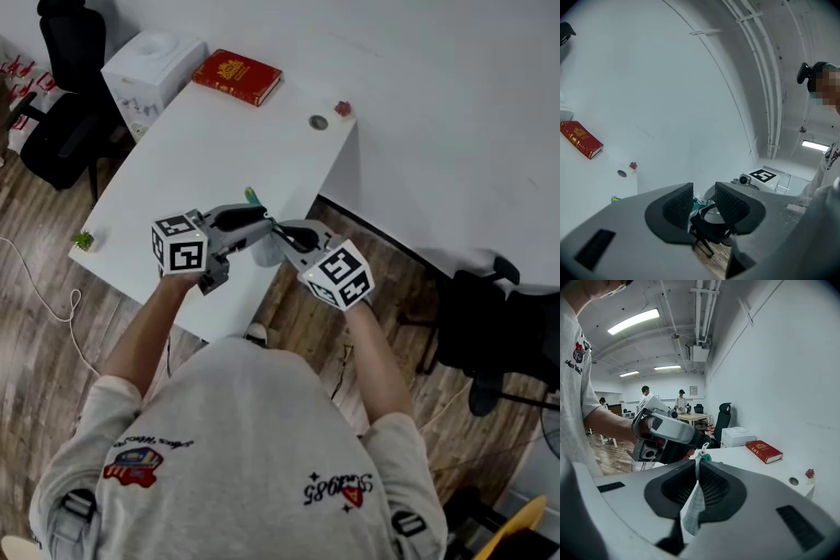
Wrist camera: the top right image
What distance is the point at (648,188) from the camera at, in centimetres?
Roughly 61.6 cm from the viewpoint.
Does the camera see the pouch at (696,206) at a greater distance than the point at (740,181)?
no
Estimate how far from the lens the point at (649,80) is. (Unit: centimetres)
The point at (649,80) sits about 49.2 cm away.
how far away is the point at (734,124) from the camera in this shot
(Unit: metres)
Depth: 1.283 m.
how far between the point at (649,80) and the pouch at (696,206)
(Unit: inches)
Roughly 30.1 in in a straight line.
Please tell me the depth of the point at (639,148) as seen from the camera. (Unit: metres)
Roughly 0.548 m from the viewpoint.
